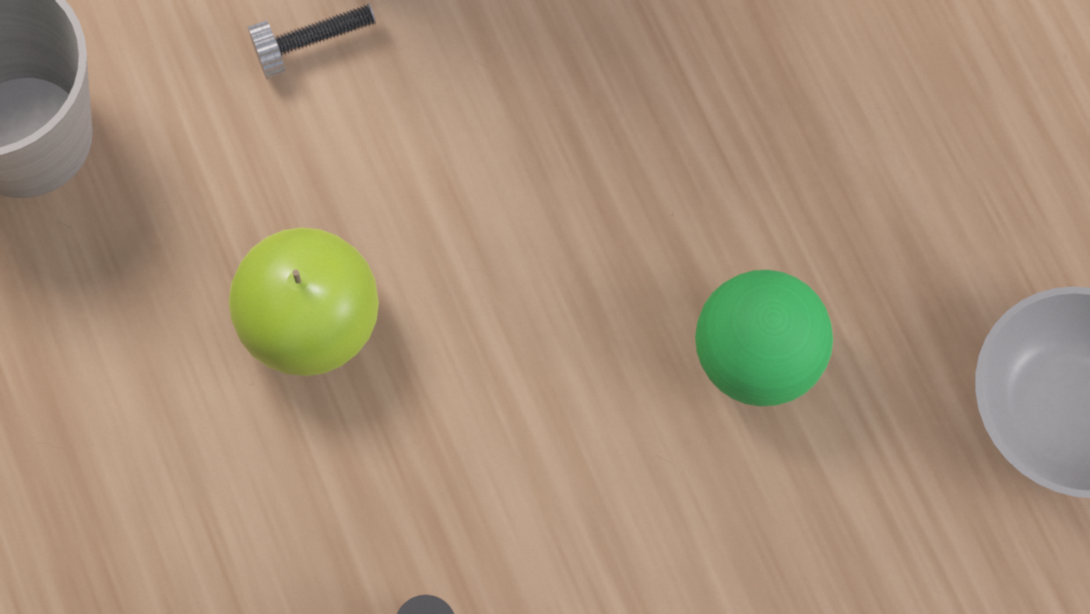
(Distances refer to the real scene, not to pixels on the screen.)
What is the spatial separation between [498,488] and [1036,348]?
0.762ft

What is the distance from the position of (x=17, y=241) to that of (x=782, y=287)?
321 mm

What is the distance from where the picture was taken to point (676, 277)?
825mm

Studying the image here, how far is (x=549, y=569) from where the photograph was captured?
78.6cm

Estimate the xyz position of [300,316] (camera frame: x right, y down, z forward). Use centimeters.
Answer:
(-9.5, 0.4, 75.9)

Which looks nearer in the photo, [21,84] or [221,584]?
[221,584]

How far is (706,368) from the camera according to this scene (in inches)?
30.77

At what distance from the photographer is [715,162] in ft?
2.760

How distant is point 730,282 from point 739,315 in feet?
0.067

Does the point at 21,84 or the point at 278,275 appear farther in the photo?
the point at 21,84

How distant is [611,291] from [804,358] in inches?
3.81

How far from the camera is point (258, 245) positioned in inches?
30.71

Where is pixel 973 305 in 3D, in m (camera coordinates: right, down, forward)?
(0.182, -0.001, 0.825)

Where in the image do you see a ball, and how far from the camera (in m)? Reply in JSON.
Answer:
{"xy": [764, 337], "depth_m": 0.761}

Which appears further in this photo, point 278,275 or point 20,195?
point 20,195

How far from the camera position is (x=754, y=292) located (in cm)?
76.9

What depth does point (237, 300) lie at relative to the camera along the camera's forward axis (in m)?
0.771

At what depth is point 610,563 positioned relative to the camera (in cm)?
78.7
